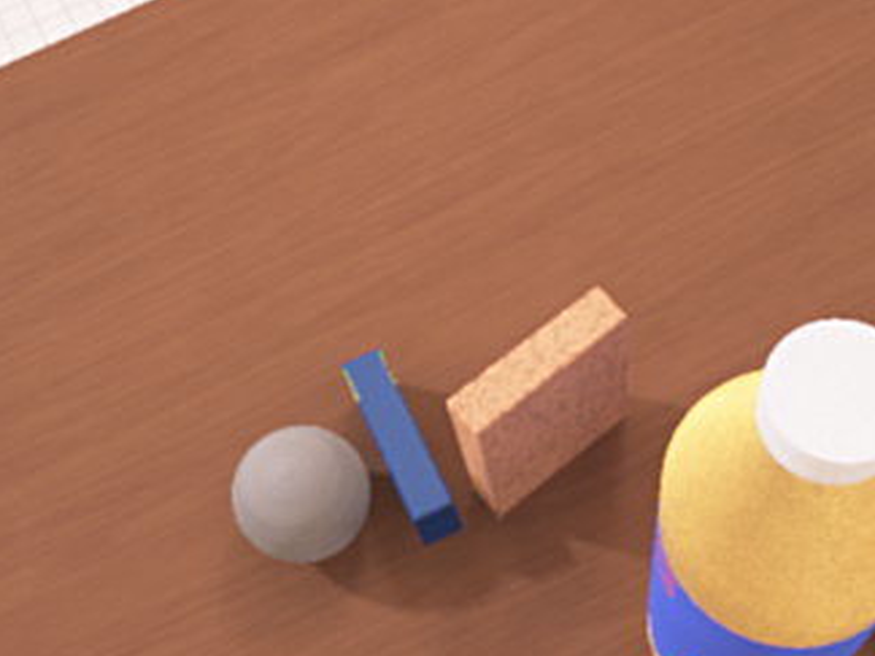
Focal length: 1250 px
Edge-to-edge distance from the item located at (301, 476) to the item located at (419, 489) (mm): 7 mm
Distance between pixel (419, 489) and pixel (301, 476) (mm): 40 mm
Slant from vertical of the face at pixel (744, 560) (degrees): 26 degrees
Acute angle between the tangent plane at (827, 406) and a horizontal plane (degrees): 0 degrees
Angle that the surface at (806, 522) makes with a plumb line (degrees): 26 degrees
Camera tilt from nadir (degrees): 27 degrees
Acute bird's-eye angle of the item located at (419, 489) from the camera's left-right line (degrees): 66 degrees
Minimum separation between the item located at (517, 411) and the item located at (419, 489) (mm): 10 mm
